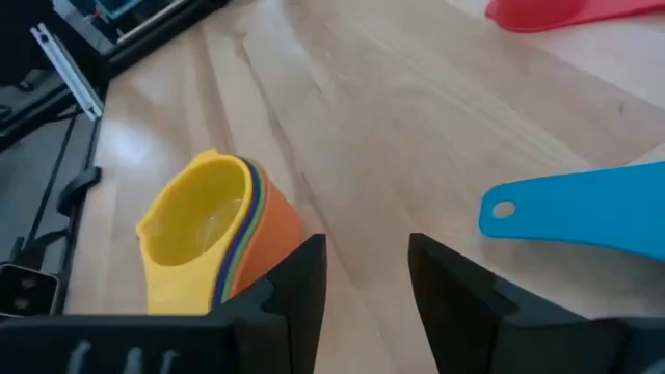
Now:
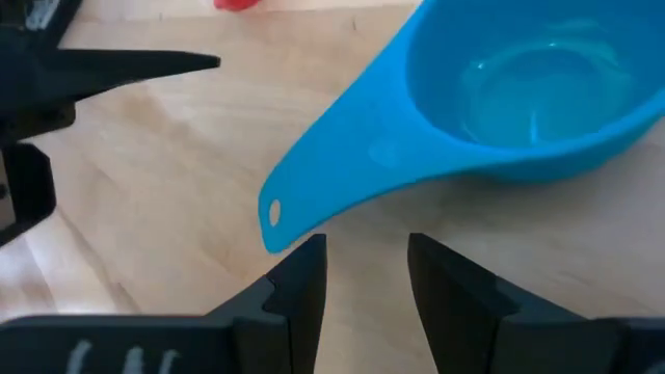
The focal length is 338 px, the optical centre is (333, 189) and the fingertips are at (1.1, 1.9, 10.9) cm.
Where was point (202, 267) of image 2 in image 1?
[390, 206]
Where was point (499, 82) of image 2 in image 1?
out of view
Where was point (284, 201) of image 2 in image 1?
[520, 207]
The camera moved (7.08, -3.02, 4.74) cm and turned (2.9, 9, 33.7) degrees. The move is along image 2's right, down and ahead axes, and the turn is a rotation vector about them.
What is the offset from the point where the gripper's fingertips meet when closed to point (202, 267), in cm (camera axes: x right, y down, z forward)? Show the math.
Same point in image 1: (390, 206)
Lens distortion: small
Without the rotation = (390, 206) rotated by (-2.9, -9, -33.7) degrees = (344, 203)
Disparity in x = 344 - 202 = 142 px
Pixels from centre = 344 - 333 = 11 px
Depth = (focal length * move right - pixels from centre * move ahead) / disparity = (338 * 7.08 - 11 * 4.74) / 142 = (2393.04 - 52.14) / 142 = 2340.9 / 142 = 16.5 cm
Right of the camera = (x - centre x) * depth / focal length = (202 - 333) * 16.5 / 338 = -6.4 cm
Down from the camera = (y - centre y) * depth / focal length = (267 - 189) * 16.5 / 338 = 3.8 cm
Offset = (right, down, depth) - fingertips = (-6.4, 3.8, 16.5) - (1.1, 1.9, 10.9) = (-7.5, 1.9, 5.6) cm
Is that point where the fingertips would close? no
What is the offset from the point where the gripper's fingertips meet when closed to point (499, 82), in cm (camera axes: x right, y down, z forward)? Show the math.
Same point in image 1: out of view, so can't triangulate
Depth ≈ 10.2 cm
Right of the camera = (x - centre x) * depth / focal length = (499 - 333) * 10.2 / 338 = 5.0 cm
Down from the camera = (y - centre y) * depth / focal length = (82 - 189) * 10.2 / 338 = -3.2 cm
Offset = (right, down, depth) - fingertips = (5.0, -3.2, 10.2) - (1.1, 1.9, 10.9) = (3.9, -5.1, -0.7) cm
Is that point where the fingertips would close? no
